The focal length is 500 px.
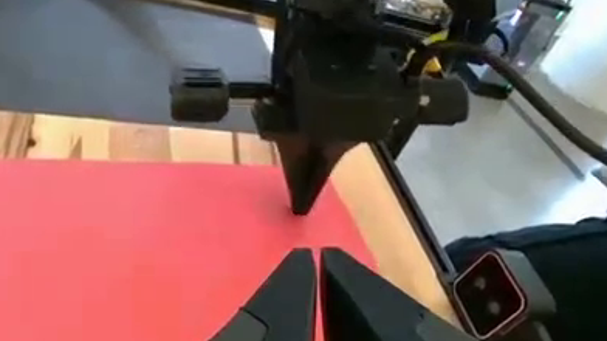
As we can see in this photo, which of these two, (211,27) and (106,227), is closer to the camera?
(106,227)

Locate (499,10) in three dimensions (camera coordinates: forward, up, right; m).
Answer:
(0.240, 0.073, 0.089)

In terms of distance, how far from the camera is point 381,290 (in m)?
0.083

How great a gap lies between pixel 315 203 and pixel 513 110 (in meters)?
2.573

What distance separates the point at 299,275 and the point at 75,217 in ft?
0.800

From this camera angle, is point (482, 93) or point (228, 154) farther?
point (482, 93)

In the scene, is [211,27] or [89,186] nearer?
[89,186]

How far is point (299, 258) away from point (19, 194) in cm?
25.5

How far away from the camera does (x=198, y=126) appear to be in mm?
404

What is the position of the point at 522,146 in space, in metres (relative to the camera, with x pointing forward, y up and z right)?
(2.410, 0.108, 1.005)

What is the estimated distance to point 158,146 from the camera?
367mm

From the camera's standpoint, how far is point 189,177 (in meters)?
0.355

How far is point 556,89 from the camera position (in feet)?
9.845

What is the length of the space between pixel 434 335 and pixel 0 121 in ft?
1.140

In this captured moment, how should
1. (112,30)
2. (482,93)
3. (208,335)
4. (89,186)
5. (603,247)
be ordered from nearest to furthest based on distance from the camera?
1. (208,335)
2. (89,186)
3. (112,30)
4. (603,247)
5. (482,93)

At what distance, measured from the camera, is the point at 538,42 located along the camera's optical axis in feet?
9.290

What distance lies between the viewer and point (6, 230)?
0.267m

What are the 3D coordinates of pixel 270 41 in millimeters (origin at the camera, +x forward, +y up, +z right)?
(572, 146, -39)

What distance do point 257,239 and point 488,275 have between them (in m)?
0.149

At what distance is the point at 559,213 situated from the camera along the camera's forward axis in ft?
6.782

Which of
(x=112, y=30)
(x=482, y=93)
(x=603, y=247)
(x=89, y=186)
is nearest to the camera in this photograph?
(x=89, y=186)

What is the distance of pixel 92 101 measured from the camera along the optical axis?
378mm

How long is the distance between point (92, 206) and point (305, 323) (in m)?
0.266
